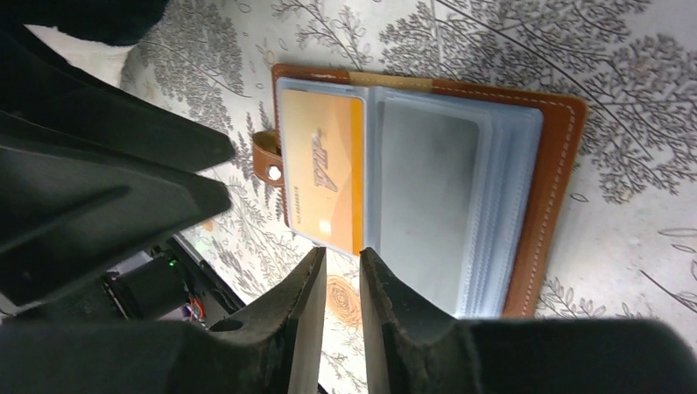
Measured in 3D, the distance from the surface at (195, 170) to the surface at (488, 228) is 0.138 m.
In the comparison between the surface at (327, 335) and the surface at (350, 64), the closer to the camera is the surface at (350, 64).
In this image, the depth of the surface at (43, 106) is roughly 0.158 m.
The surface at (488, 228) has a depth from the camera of 0.150 m.
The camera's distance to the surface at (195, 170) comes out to 0.186 m.
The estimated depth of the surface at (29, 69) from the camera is 0.151 m.
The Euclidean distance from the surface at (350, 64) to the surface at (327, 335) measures 0.197 m.
